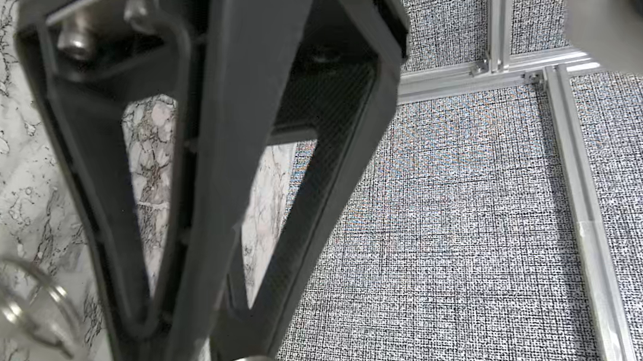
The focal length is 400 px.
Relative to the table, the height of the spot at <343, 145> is 283 mm.
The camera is 310 mm above the table.
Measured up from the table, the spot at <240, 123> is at 276 mm.
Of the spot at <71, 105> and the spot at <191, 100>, the spot at <191, 100> is higher.
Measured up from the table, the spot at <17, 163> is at 0 mm.
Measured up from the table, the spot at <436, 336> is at 261 mm.
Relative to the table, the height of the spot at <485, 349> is 325 mm.
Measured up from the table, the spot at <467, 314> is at 305 mm.
